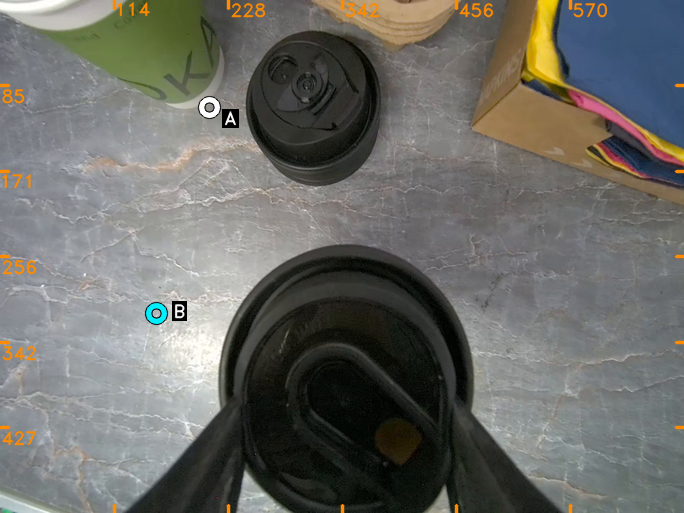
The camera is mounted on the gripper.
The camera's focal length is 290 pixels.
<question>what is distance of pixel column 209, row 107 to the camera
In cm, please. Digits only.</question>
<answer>21.3</answer>
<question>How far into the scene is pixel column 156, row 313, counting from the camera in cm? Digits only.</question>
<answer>21.9</answer>
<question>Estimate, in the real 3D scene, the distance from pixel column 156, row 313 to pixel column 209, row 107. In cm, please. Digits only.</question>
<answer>15.1</answer>
